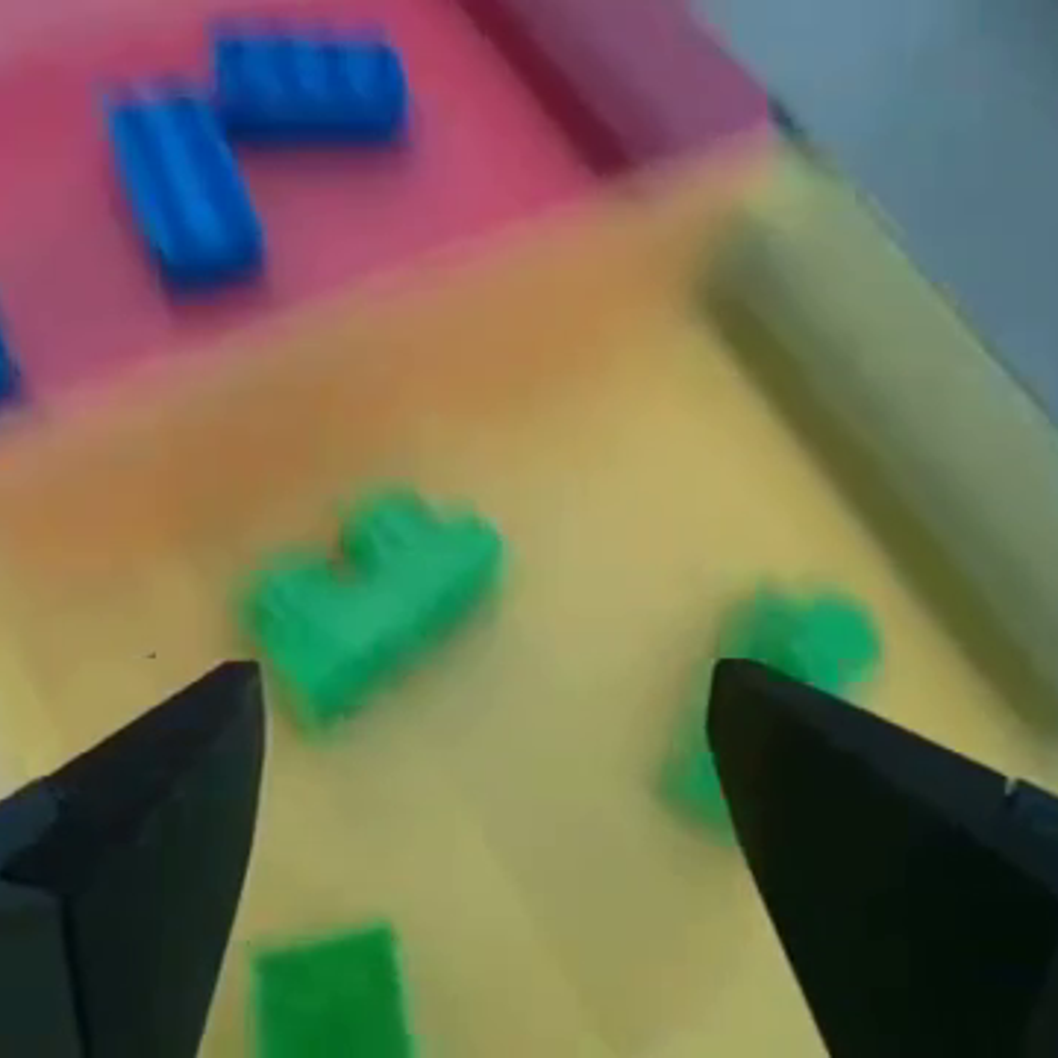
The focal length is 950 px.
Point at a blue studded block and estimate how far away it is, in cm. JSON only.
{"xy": [192, 207], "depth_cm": 27.4}
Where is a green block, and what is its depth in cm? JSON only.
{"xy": [327, 983], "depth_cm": 18.4}
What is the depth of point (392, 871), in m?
0.230
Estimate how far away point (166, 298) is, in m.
0.286
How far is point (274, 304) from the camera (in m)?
0.291
